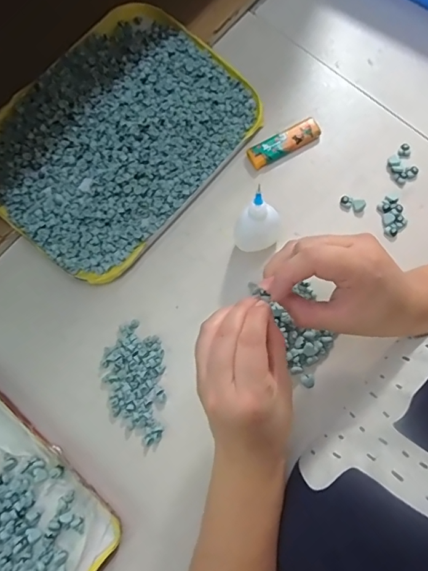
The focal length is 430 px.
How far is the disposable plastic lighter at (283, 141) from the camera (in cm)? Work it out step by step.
Endpoints: (249, 161), (318, 125)
Physical span ≈ 8.1 cm
Apparent span = √((318 − 249)² + (161 − 125)²) = 78 px
Depth = focal length × physical span / apparent span = 430 × 8.1 / 78 = 44.7 cm
